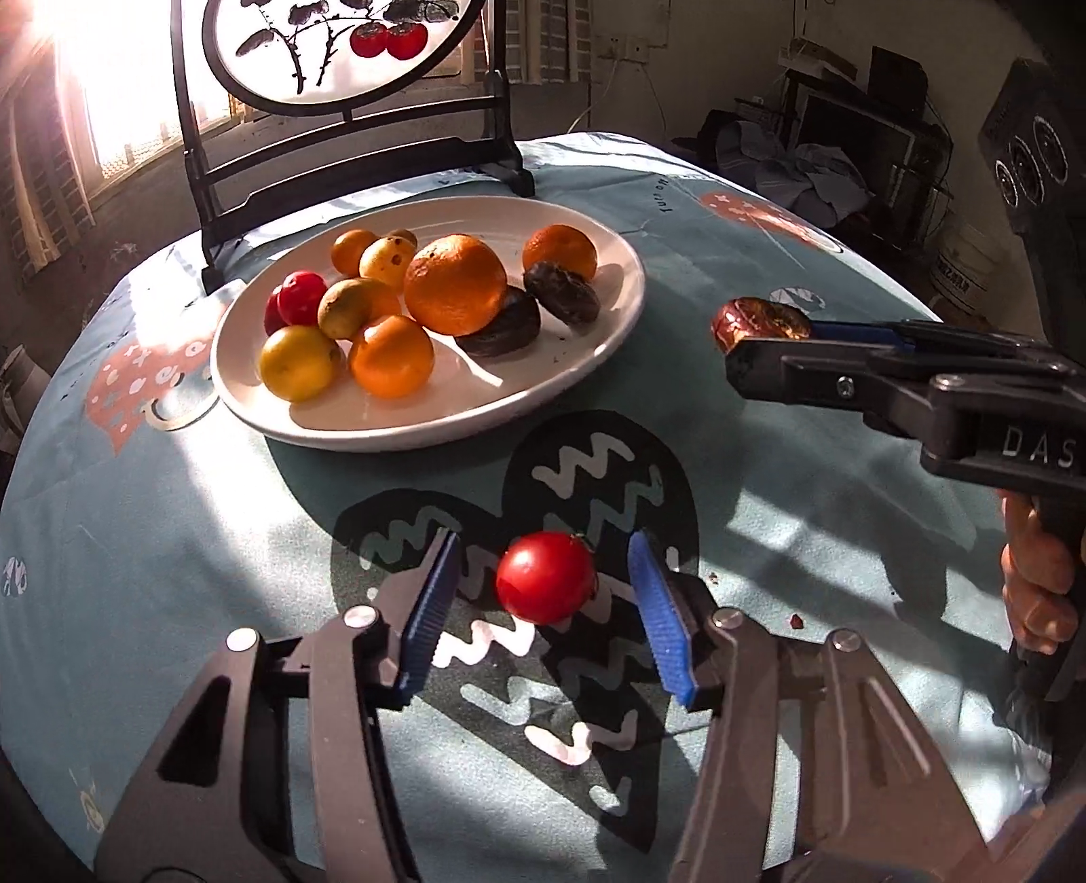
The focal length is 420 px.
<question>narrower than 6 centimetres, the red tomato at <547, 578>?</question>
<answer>yes</answer>
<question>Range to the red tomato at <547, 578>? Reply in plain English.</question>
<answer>Along the camera's viewing axis, the red tomato at <547, 578> is 10.9 centimetres out.</answer>
